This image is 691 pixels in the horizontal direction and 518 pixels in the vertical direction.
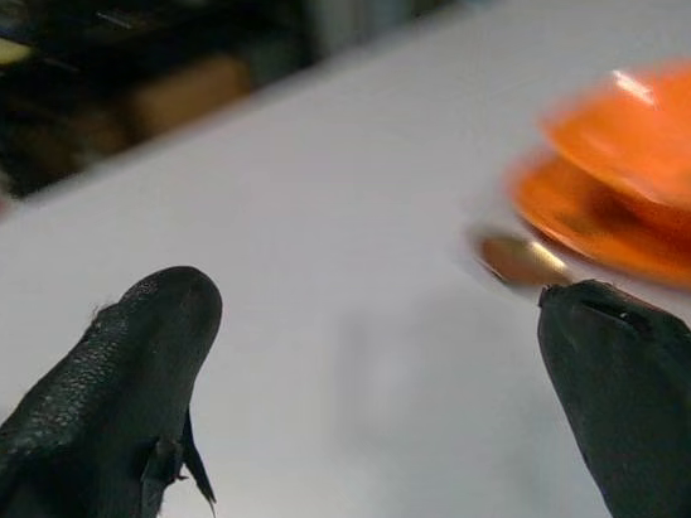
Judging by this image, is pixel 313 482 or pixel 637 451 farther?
pixel 313 482

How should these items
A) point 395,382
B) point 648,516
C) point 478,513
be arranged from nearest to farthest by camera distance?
point 648,516 → point 478,513 → point 395,382

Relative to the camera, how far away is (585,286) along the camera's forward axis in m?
0.09

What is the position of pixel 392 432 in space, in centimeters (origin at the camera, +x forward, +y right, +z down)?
(25.9, 2.4, 8.7)

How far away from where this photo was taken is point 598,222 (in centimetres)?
33.5

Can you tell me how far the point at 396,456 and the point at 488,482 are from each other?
0.143ft

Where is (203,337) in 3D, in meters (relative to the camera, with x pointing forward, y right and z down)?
(0.094, -0.026, 0.014)

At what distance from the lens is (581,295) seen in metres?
0.09

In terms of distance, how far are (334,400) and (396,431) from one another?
0.129 ft

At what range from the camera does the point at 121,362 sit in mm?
67

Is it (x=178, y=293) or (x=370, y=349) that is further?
(x=370, y=349)

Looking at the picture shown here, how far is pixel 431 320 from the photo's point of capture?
0.31 m

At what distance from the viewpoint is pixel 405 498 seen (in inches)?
9.10

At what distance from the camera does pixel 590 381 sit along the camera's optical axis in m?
0.09

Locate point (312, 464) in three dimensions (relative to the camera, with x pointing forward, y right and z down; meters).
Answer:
(0.252, -0.016, 0.100)

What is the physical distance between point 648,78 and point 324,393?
337 millimetres

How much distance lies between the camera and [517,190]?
35.9 centimetres

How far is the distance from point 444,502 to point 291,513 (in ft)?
0.23

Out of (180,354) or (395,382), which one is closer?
(180,354)

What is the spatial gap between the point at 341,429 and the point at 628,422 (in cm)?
20.4

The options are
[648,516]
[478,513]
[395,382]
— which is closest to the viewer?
[648,516]

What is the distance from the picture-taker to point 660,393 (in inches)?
2.74

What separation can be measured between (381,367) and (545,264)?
0.402ft
